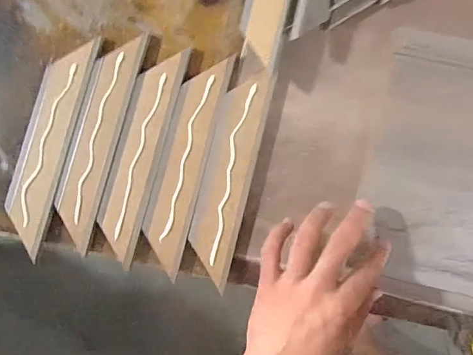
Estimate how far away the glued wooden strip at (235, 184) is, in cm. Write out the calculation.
Edge pixels: (263, 72), (212, 281)
True size ≈ 20.6 cm
Apparent size = sqrt((263 - 212)^2 + (281 - 72)^2) = 215 px
Focal length ≈ 390 px
Distance = focal length * true size / apparent size = 390 * 20.6 / 215 = 37.4 cm
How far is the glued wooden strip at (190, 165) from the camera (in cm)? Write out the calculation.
Edge pixels: (234, 56), (172, 281)
True size ≈ 22.7 cm
Apparent size = sqrt((234 - 172)^2 + (281 - 56)^2) = 233 px
Distance = focal length * true size / apparent size = 390 * 22.7 / 233 = 38.0 cm
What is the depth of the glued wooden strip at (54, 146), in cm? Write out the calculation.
Edge pixels: (95, 38), (30, 257)
True size ≈ 22.5 cm
Apparent size = sqrt((95 - 30)^2 + (257 - 38)^2) = 228 px
Distance = focal length * true size / apparent size = 390 * 22.5 / 228 = 38.5 cm
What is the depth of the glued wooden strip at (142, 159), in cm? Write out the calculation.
Edge pixels: (188, 49), (125, 269)
True size ≈ 22.4 cm
Apparent size = sqrt((188 - 125)^2 + (269 - 49)^2) = 229 px
Distance = focal length * true size / apparent size = 390 * 22.4 / 229 = 38.1 cm
